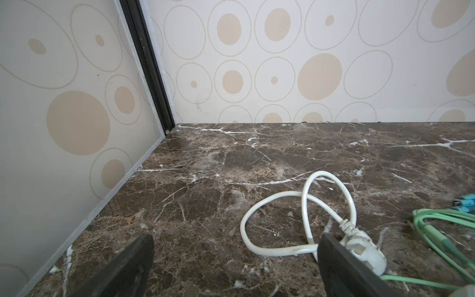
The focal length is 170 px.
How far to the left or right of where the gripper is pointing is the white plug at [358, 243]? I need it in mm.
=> About 129 mm to the right, I think.
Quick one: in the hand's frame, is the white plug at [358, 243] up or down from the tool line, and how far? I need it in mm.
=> It's 74 mm down in the gripper's frame.
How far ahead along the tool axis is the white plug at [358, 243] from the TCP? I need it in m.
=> The white plug at [358, 243] is 0.050 m ahead.
